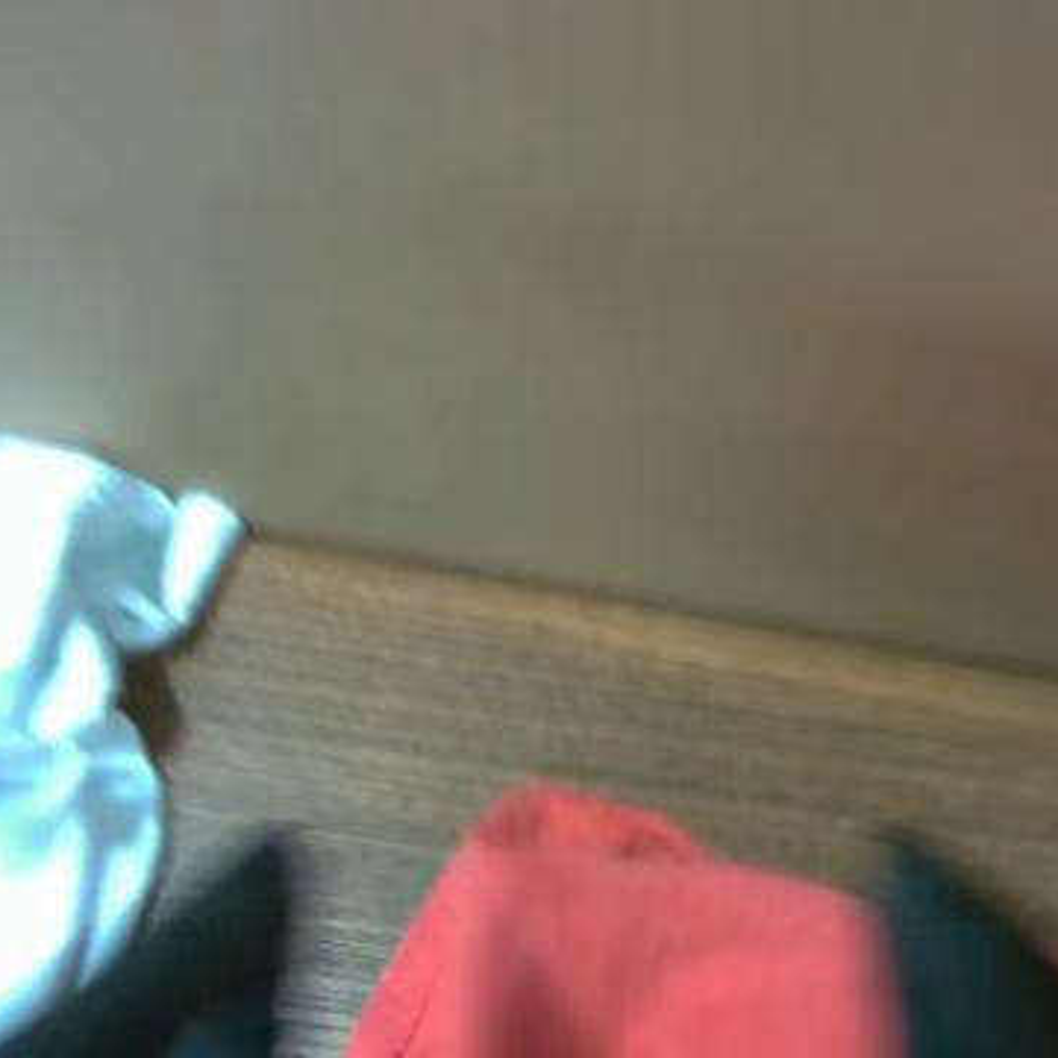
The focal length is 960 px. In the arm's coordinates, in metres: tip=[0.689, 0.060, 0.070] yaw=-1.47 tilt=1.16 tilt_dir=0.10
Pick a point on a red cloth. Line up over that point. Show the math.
Red cloth: pixel (606, 944)
Where the gripper would land: (580, 1029)
Error right in the image ≈ 0.004 m
Error up in the image ≈ 0.013 m
Image right, in the arm's axes = (cos(yaw), sin(yaw)) = (cos(-1.47), sin(-1.47)) = (0.101, -0.995)
Image up, in the arm's axes = (-sin(yaw), cos(yaw)) = (0.995, 0.101)
Move = error right × image right + error up × image up = 0.004 × (0.101, -0.995) + 0.013 × (0.995, 0.101) = (0.013, -0.003) m
New position = tip + move = (0.689, 0.060) + (0.013, -0.003) = (0.702, 0.057) m
Length of the move = √(0.013² + (-0.003)²) = 0.013 m
Lined up before the move (within 0.02 m)? 0.013 < 0.02, so yes
